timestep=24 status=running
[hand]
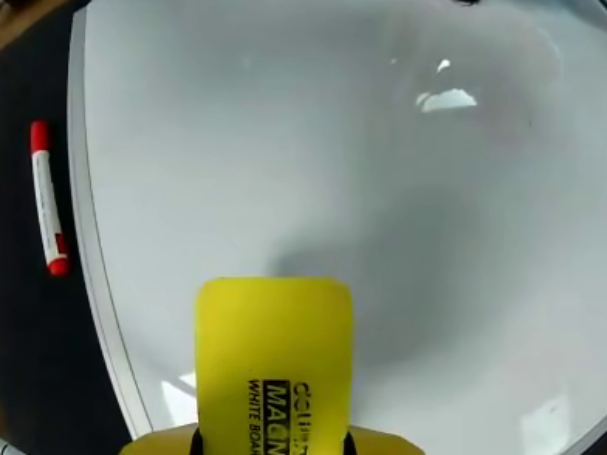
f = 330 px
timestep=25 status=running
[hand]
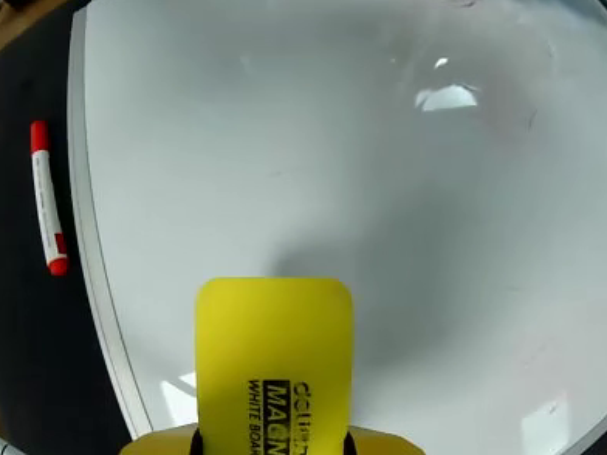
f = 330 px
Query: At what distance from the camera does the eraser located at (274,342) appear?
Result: 87 millimetres
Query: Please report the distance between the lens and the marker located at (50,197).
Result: 186 millimetres
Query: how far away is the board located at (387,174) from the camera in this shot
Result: 193 millimetres
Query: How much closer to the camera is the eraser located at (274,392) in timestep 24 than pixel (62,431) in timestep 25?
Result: 70 millimetres
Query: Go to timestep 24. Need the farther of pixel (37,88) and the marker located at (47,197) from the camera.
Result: Pixel (37,88)
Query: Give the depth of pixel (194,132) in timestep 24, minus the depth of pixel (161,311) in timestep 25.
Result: 27 millimetres
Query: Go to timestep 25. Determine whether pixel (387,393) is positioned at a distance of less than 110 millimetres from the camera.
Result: Nope
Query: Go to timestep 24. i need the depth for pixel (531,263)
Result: 182 millimetres
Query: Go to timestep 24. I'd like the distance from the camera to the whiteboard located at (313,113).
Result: 202 millimetres
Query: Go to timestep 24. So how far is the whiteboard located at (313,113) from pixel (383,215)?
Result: 78 millimetres
